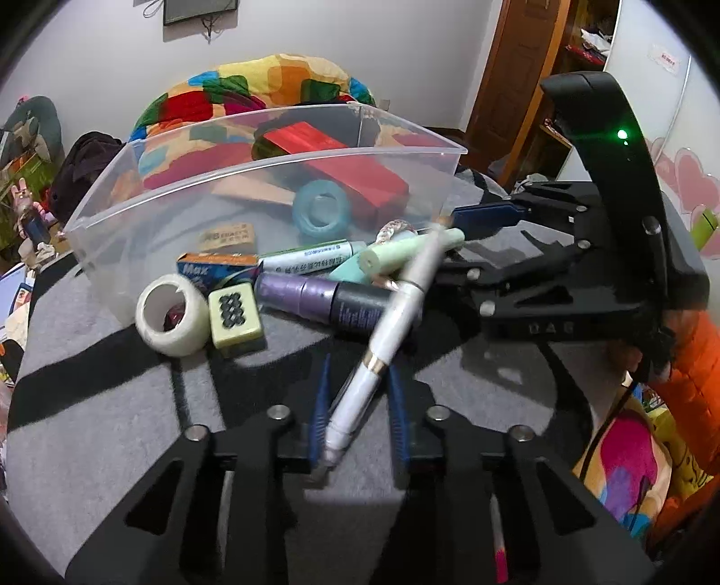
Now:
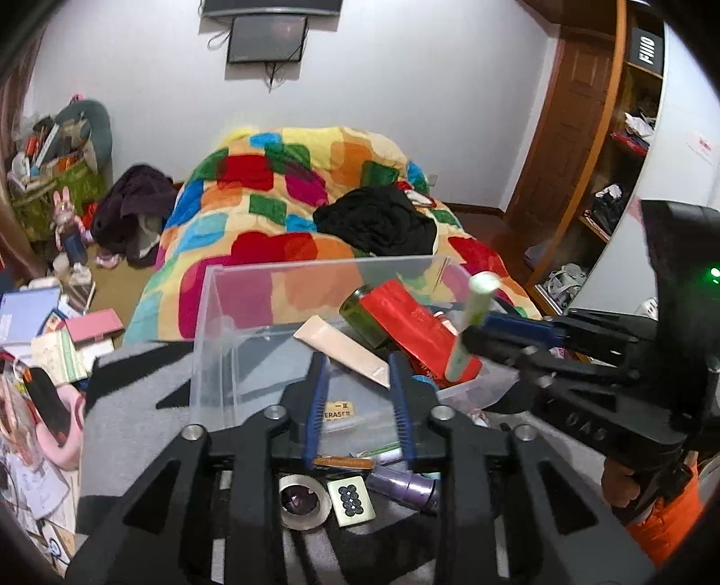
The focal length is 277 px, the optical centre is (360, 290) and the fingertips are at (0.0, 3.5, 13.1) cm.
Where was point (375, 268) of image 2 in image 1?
[283, 116]
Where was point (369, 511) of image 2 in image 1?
[252, 321]
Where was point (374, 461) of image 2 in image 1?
[264, 263]
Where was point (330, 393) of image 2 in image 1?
[233, 221]
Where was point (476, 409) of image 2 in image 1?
[398, 220]
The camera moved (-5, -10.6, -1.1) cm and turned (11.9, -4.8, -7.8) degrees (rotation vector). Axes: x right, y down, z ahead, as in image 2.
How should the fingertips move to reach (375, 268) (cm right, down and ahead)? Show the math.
Same point in image 1: (283, 116)
Lens distortion: too large to triangulate
Depth ~ 27.6 cm
Right of the camera = (x - centre x) * depth / focal length = (375 - 360) * 27.6 / 277 = 1.5 cm
Down from the camera = (y - centre y) * depth / focal length = (268 - 290) * 27.6 / 277 = -2.2 cm
From the fingertips = (right, down, depth) - fingertips = (1.5, -2.2, 27.6) - (0.0, 3.5, 13.1) = (1.5, -5.7, 14.5) cm
Is that point where the fingertips would close? no
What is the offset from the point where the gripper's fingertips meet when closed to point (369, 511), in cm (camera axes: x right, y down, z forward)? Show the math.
Same point in image 1: (252, 321)
Lens distortion: too large to triangulate
Depth ~ 13.4 cm
Right of the camera ~ 0.6 cm
Down from the camera ~ 14.0 cm
From the fingertips = (right, down, depth) - fingertips = (0.6, 14.0, 13.4) - (0.0, 3.5, 13.1) = (0.6, 10.5, 0.3) cm
Is that point where the fingertips would close? no
